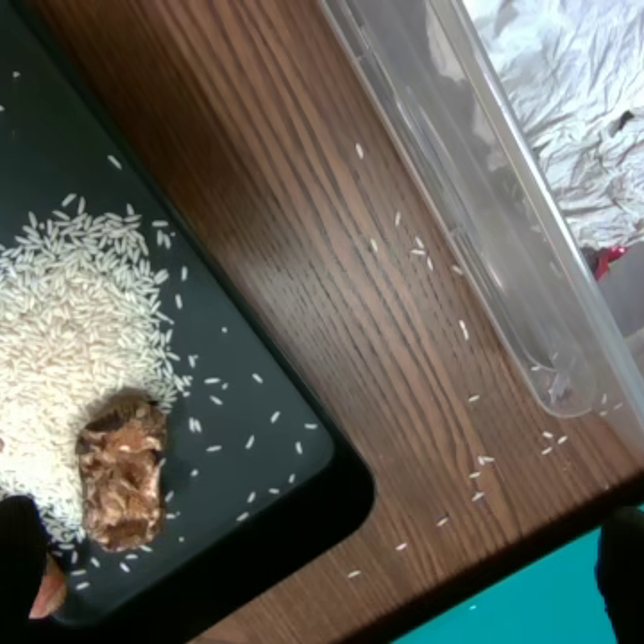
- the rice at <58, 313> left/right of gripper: left
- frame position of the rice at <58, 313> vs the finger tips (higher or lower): higher
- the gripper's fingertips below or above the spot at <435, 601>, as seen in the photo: above
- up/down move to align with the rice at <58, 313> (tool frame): 3 cm down
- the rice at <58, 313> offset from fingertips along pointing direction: 14 cm
